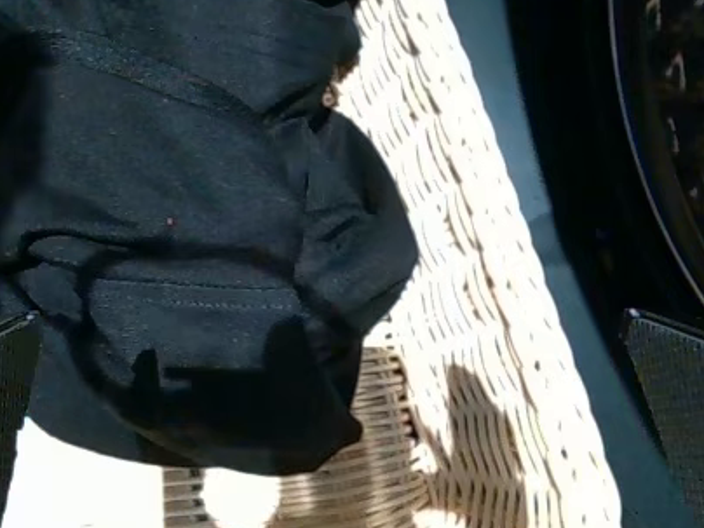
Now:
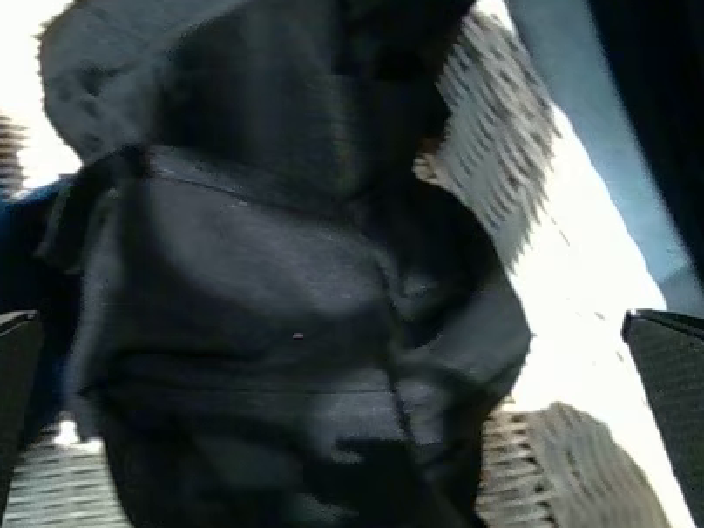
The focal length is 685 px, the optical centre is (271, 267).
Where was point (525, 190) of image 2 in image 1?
[423, 126]
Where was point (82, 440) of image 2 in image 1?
out of view
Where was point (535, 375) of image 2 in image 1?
[412, 295]
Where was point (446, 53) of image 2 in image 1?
out of view
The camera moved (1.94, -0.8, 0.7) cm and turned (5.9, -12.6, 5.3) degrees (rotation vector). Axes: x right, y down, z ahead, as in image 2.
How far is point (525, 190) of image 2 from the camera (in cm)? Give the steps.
In image 1: (423, 126)
Lens distortion: small
Corrected for the turn = (423, 126) rotated by (-5.9, 12.6, -5.3) degrees = (576, 169)
Shift in x = 576 - 525 = 51 px
Pixels from centre = 576 - 271 = 305 px
Depth = (focal length · move right - pixels from centre · move ahead) / shift = (685 · 1.94 - 305 · 0.7) / 51 = (1328.9 - 213.5) / 51 = 1115.4 / 51 = 21.9 cm
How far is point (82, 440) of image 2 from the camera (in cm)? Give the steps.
In image 1: out of view, so can't triangulate
Depth ≈ 24.5 cm
